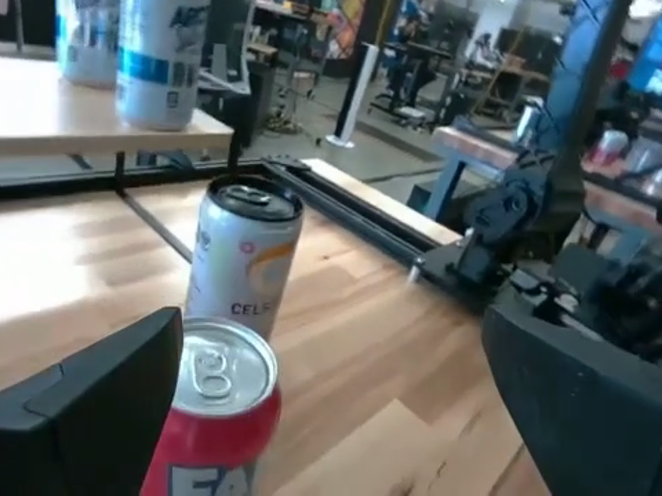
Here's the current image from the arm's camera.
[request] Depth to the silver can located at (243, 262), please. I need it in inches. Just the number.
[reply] 9.1
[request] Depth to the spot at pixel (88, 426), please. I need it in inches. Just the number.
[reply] 2.5
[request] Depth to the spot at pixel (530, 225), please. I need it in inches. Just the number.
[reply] 18.7
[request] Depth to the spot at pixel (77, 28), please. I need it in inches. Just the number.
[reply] 13.7
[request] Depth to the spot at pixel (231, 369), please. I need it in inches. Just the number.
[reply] 7.0
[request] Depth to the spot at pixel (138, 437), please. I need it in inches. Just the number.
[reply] 3.1
